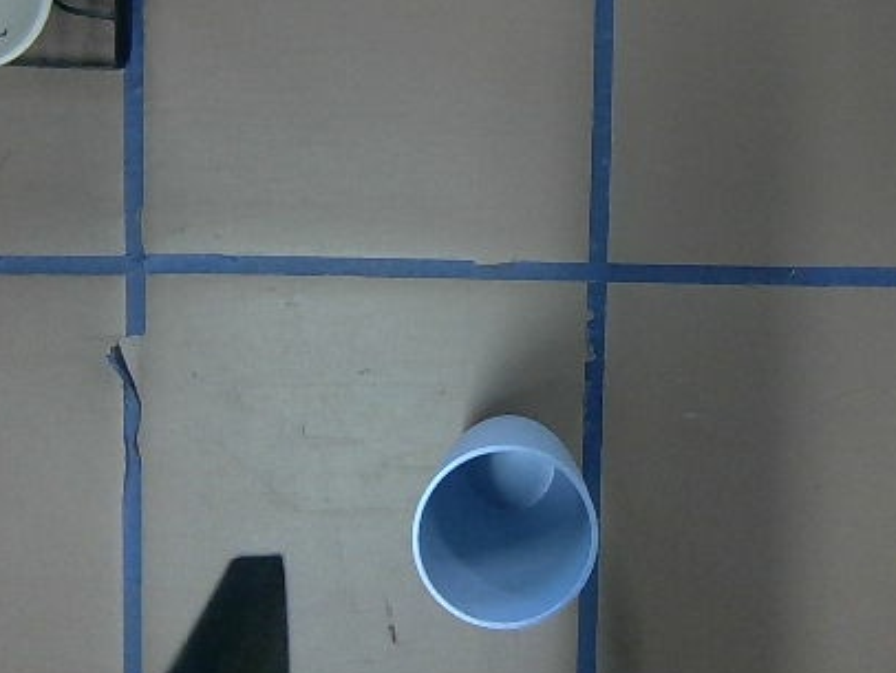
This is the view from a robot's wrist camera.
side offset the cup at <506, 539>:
left by 2 centimeters
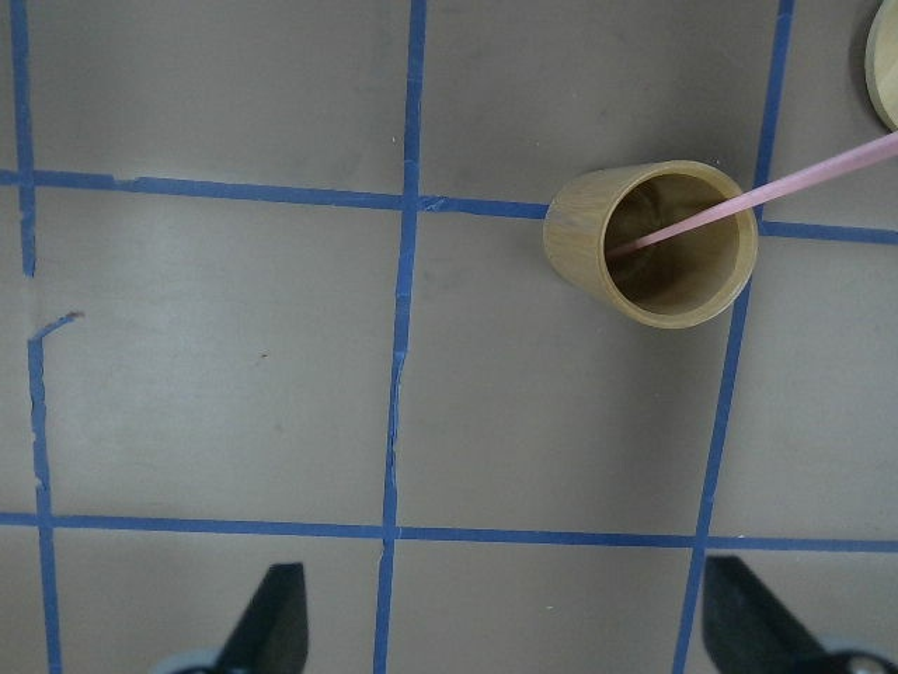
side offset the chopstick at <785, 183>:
right by 13 centimeters
